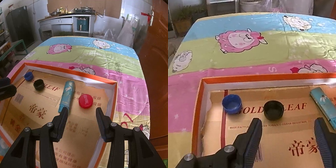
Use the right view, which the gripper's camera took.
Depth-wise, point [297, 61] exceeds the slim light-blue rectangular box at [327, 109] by 9.2 cm.
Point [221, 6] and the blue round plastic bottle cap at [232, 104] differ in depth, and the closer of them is the blue round plastic bottle cap at [232, 104].
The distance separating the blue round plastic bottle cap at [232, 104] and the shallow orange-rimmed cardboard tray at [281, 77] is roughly 9.1 cm.
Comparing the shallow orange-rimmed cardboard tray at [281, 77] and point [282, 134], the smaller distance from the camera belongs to point [282, 134].
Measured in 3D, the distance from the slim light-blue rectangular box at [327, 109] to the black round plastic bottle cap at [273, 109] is 8.5 cm.
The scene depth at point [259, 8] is 144.9 cm.
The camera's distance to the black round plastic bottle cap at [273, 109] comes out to 20.6 cm.
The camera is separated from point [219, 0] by 136.5 cm.
